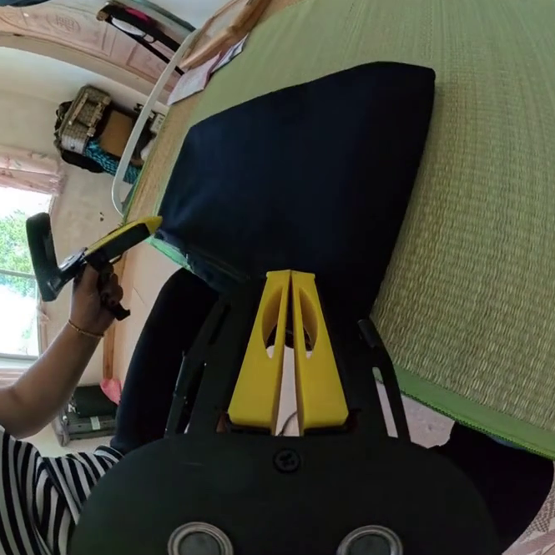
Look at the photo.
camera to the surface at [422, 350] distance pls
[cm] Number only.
19.3
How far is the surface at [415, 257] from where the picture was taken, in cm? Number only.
21.4
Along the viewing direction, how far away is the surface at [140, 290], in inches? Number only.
102.0
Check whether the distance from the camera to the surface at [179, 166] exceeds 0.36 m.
Yep
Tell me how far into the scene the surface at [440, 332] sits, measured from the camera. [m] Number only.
0.186
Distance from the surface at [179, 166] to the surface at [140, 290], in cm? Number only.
259.8
